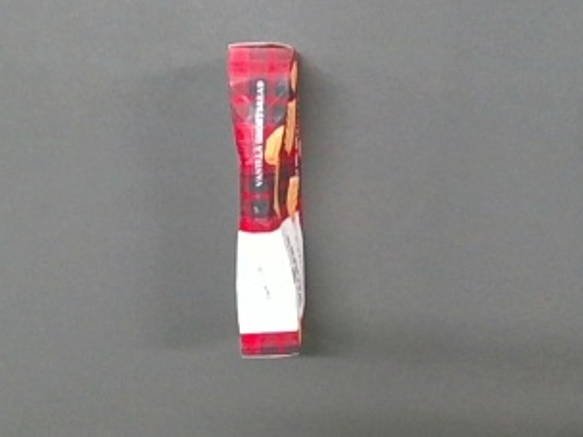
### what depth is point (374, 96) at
59.3 centimetres

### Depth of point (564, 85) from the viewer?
59.0 centimetres

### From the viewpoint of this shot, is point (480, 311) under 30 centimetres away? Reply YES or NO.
NO

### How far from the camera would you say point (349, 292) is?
61.4 centimetres

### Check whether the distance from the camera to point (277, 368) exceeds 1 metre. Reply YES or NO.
NO

